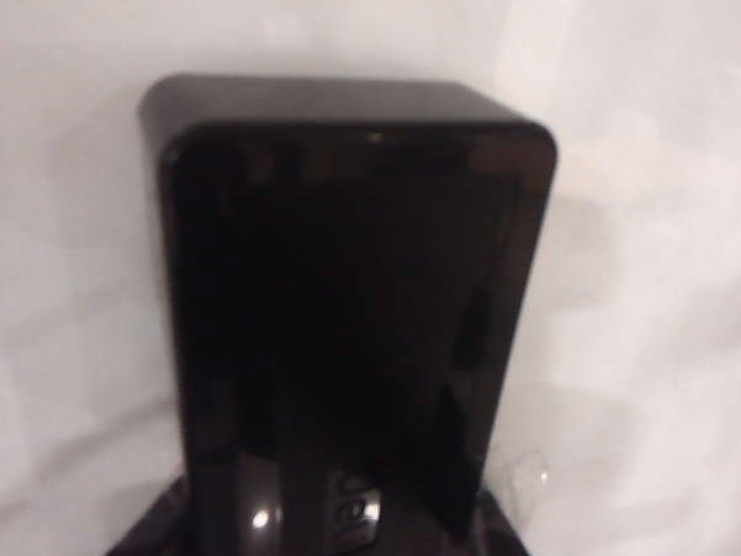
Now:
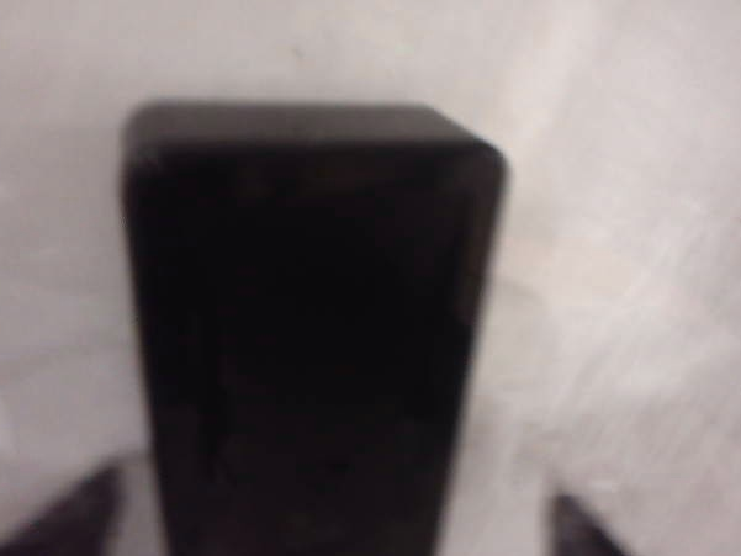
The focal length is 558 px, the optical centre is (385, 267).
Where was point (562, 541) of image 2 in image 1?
on the gripper
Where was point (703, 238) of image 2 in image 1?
out of view
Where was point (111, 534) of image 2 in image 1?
on the gripper
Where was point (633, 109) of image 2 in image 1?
out of view
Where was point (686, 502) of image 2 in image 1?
out of view
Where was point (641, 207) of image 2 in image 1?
out of view
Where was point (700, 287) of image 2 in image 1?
out of view
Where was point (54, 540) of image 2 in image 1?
on the gripper
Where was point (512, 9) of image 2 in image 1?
out of view
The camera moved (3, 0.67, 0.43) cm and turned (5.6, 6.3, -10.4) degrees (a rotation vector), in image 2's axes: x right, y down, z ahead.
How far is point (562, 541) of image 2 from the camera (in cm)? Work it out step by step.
Match in image 1: it moves with the camera, so can't triangulate
Estimated depth ≈ 8.5 cm
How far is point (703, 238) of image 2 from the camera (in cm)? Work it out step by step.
Match in image 1: out of view, so can't triangulate
Estimated depth ≈ 13.5 cm
